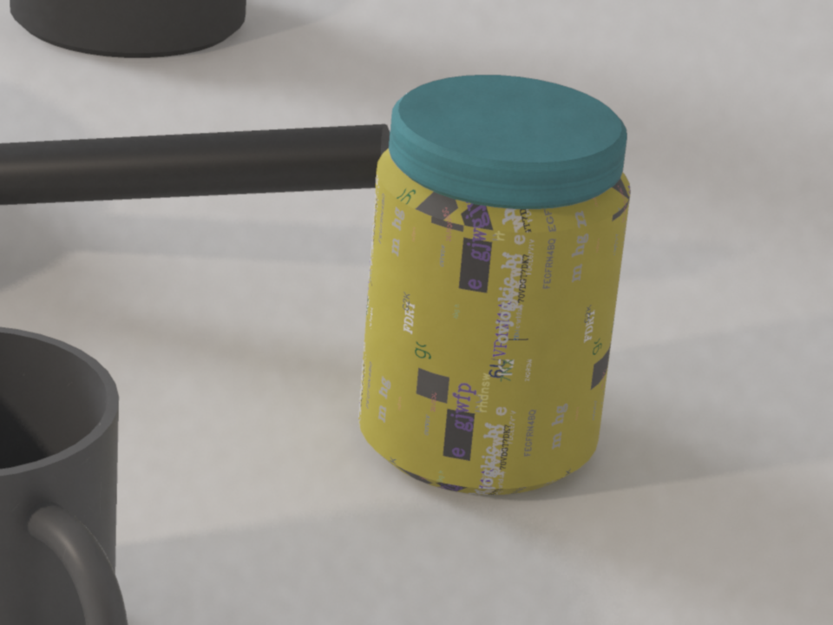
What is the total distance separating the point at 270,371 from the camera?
0.793m

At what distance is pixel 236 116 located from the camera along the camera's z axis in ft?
3.233

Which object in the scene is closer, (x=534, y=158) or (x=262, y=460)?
(x=534, y=158)

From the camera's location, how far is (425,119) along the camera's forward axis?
0.703 meters

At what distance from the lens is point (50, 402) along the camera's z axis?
64.2 centimetres

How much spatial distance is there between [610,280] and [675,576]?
0.300ft

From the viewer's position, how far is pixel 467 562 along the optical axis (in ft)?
2.293

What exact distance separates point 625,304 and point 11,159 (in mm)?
226

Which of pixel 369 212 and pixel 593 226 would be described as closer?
pixel 593 226

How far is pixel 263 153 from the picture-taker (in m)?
0.796

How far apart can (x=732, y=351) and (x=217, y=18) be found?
32.6 cm

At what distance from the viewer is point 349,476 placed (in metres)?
0.737

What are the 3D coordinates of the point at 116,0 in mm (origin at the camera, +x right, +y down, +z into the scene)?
(-130, -135, 1018)

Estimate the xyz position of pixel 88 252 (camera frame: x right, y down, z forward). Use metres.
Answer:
(-0.120, -0.022, 0.862)

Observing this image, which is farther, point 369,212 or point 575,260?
point 369,212

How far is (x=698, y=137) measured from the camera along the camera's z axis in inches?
39.51

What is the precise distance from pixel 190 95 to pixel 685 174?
213 millimetres
